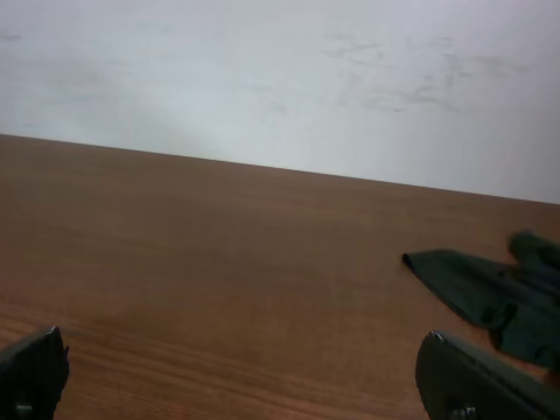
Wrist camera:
Measured from the camera, the spot at pixel column 198, row 271 is 0.383 meters away.
Measured from the camera, the spot at pixel column 114, row 211 is 0.465 meters away.
Measured from the camera, the spot at pixel column 79, row 25 is 0.559 meters away.
